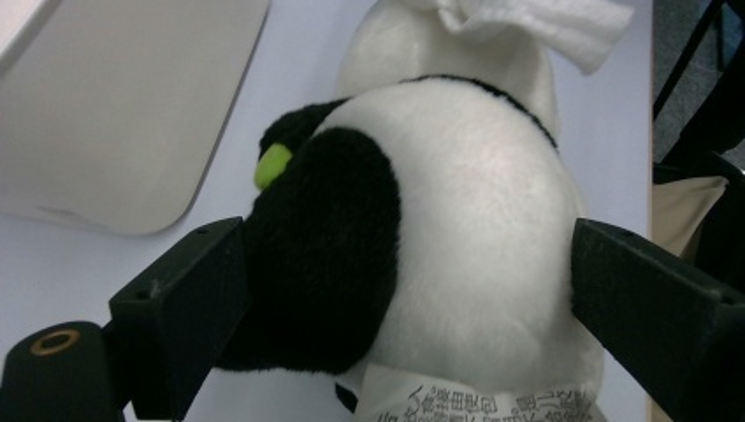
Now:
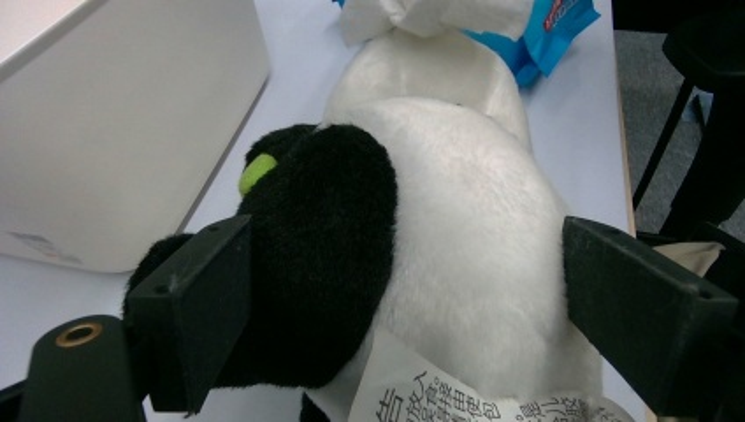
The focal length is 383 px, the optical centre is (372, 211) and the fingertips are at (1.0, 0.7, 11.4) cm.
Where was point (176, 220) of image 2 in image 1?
[192, 183]
